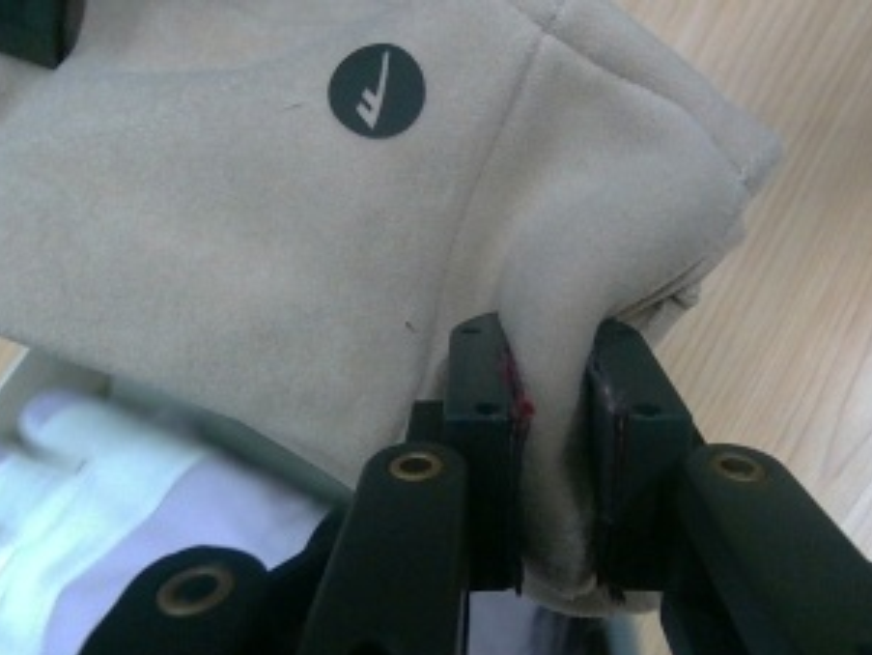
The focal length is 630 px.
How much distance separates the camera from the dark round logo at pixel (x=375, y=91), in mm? The dark round logo at pixel (x=375, y=91) sits about 129mm away.
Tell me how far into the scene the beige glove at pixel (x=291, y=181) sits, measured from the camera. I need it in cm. 12.8cm or so.
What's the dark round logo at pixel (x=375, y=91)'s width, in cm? Somewhere near 1.9cm.
